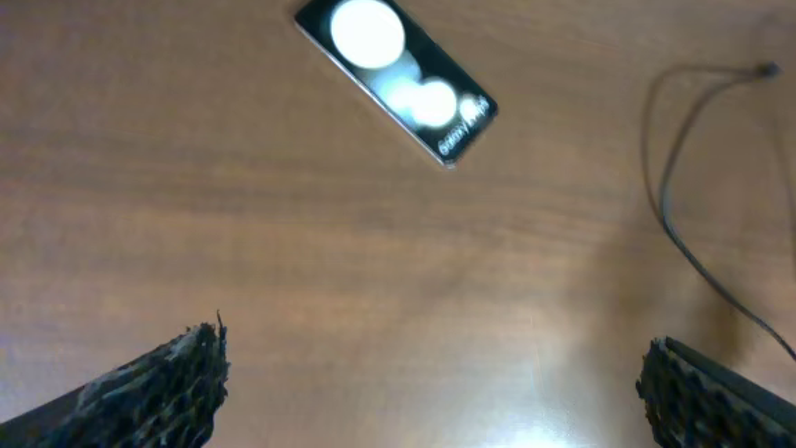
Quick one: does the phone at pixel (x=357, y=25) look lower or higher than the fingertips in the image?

Higher

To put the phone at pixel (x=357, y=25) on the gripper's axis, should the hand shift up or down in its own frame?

Up

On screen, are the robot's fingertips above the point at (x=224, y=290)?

No

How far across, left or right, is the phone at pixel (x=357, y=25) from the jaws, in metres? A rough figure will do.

Left by 0.07 metres

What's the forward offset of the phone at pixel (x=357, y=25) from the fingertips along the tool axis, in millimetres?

303 millimetres

